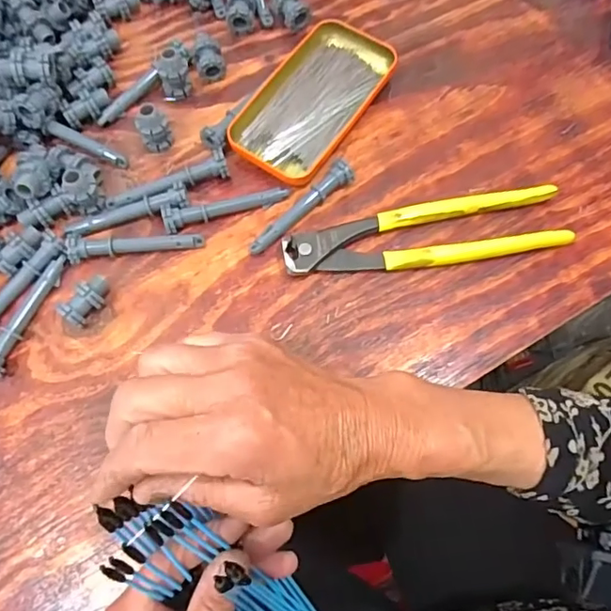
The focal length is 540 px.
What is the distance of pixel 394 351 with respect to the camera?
0.366 m

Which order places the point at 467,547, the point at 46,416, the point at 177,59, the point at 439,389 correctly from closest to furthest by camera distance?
1. the point at 439,389
2. the point at 46,416
3. the point at 177,59
4. the point at 467,547

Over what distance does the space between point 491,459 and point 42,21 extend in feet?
1.529

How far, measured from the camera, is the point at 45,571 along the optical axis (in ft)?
1.074

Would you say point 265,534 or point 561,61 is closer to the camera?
point 265,534

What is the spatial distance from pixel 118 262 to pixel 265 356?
7.47 inches

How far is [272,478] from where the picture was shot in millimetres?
233

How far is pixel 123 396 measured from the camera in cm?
24.5

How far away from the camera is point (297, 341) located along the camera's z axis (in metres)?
0.370

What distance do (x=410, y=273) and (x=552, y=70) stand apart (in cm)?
22.6

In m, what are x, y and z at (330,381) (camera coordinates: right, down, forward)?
(0.013, 0.038, 0.271)

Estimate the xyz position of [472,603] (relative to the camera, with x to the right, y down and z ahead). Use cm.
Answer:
(18.6, 33.3, 59.7)

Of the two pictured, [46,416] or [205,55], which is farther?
[205,55]

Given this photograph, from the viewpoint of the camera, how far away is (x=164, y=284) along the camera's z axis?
0.390 metres

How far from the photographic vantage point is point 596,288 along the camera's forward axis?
382 millimetres

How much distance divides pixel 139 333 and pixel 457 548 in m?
0.464

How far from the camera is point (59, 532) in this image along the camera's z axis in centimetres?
33.5

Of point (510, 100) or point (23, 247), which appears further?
point (510, 100)

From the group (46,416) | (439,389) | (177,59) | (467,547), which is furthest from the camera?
(467,547)

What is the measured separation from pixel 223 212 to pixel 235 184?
0.031m

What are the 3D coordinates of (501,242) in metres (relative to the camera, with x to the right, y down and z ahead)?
(0.140, -0.045, 0.383)

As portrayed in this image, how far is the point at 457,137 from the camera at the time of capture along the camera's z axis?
1.398 feet

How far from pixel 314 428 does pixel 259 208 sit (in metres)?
0.213
